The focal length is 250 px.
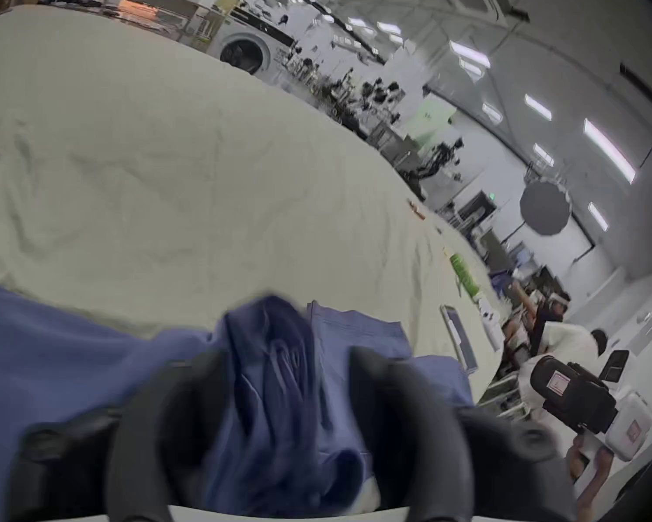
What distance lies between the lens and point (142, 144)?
7.78 inches

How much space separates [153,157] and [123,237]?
0.11 metres

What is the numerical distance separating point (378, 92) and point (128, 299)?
568.3 cm

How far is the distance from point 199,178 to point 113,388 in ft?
0.72

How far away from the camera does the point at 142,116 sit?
0.22 meters

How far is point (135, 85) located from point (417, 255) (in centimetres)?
65.7

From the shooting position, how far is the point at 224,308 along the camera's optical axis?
17.8cm

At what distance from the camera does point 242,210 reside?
0.26 metres

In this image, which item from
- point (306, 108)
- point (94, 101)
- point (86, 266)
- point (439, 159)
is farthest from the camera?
point (439, 159)

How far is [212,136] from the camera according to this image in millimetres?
298

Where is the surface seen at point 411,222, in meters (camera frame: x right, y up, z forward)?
(0.265, 0.114, 0.735)

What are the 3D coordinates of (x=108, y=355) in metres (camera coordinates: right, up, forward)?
(-0.121, -0.058, 0.098)

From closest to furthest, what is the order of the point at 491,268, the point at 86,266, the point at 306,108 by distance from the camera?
the point at 86,266 < the point at 306,108 < the point at 491,268

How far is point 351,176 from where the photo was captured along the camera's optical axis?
0.61 meters

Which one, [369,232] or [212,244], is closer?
[212,244]

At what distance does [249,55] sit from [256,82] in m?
1.34

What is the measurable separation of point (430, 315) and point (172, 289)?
1.369 feet

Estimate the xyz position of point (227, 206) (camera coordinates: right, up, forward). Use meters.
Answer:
(-0.104, 0.058, 0.243)

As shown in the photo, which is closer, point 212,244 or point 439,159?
point 212,244

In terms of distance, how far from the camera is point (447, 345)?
411 millimetres

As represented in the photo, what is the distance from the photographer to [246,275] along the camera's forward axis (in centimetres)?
21.1

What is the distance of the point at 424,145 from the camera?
15.616ft

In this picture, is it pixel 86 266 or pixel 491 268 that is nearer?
pixel 86 266
